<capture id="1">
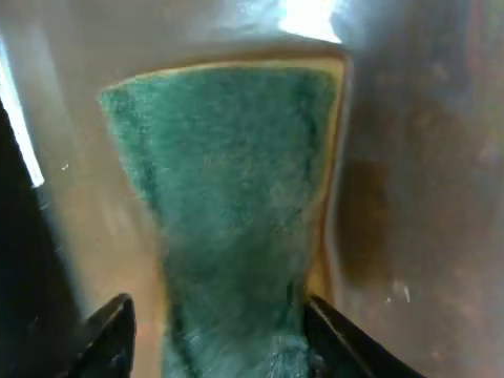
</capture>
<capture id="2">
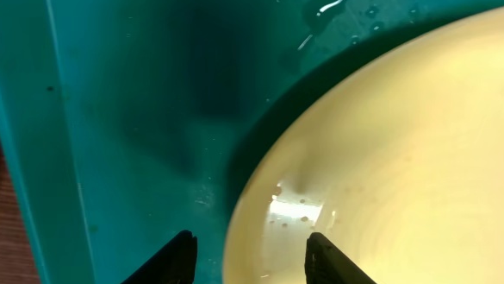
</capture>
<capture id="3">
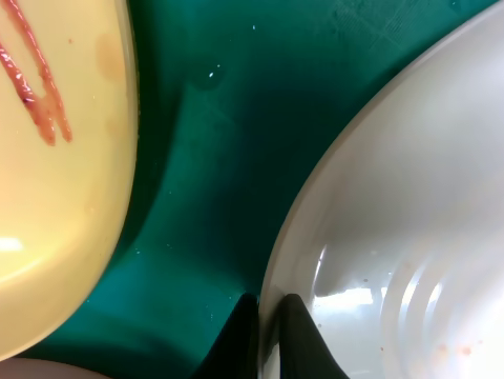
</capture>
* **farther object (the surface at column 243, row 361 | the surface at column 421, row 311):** surface at column 421, row 311
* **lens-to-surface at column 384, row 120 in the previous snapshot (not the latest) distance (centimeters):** 10
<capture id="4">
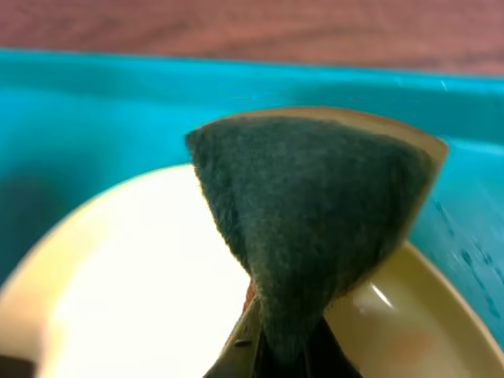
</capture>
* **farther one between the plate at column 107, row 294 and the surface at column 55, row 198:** surface at column 55, row 198
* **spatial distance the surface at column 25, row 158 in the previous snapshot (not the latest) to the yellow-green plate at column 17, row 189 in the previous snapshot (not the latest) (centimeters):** 1
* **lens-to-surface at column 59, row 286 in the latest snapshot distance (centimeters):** 14
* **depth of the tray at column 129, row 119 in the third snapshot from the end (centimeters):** 11
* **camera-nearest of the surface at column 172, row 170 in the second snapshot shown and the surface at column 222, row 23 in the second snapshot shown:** surface at column 222, row 23 in the second snapshot shown
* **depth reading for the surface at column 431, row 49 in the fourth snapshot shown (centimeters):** 12
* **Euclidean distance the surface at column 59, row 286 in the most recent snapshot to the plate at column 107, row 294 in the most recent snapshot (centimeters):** 2
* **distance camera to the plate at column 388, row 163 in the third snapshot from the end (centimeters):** 11
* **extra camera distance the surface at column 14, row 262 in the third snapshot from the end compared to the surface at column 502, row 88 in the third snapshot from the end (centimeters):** 5
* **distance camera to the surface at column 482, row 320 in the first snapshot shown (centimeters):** 10
